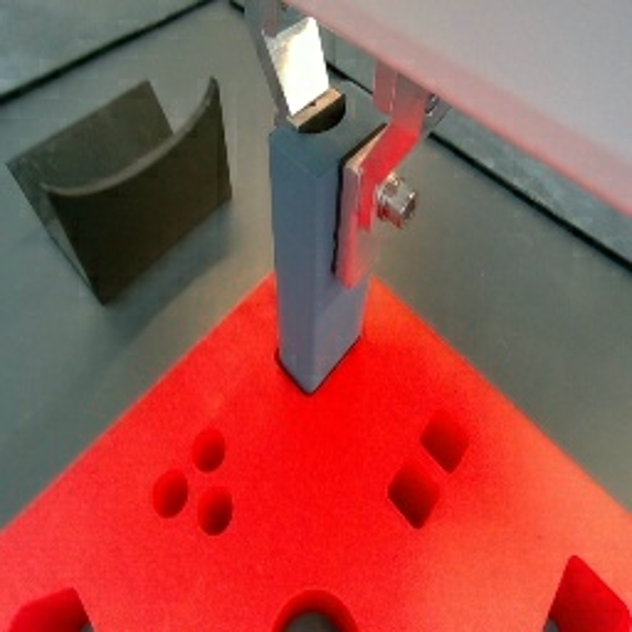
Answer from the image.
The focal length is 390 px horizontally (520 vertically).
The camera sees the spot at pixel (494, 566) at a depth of 5.9 inches.
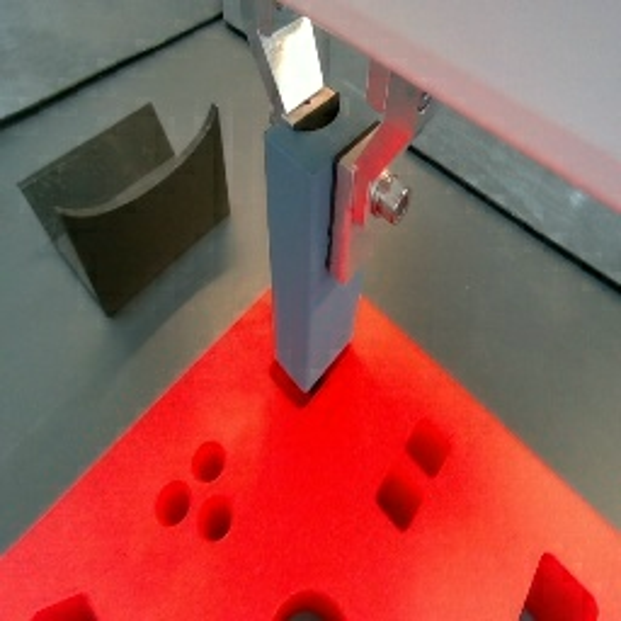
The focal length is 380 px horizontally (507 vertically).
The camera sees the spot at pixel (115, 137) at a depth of 12.5 inches.
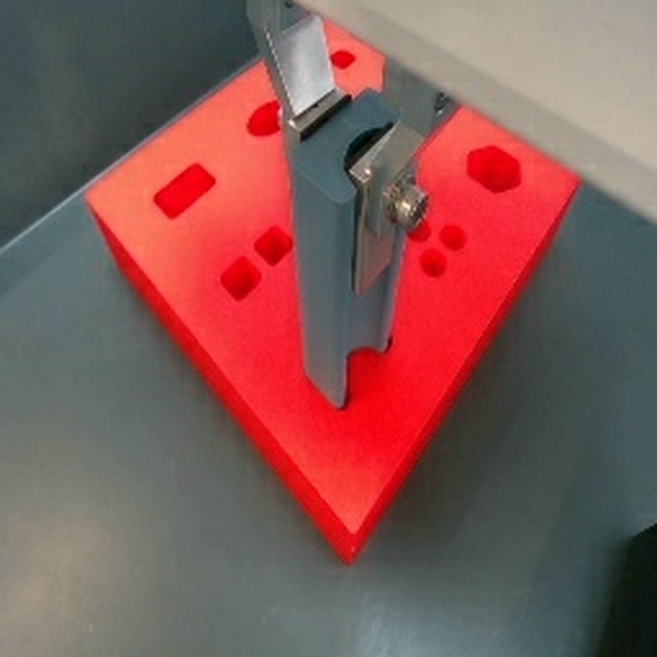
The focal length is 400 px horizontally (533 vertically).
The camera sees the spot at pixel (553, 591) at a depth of 7.6 inches.
